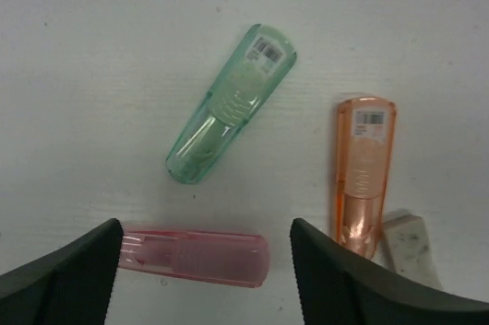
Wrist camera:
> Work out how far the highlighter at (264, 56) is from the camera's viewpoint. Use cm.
Approx. 16.6 cm
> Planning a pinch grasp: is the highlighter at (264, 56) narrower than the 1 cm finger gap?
No
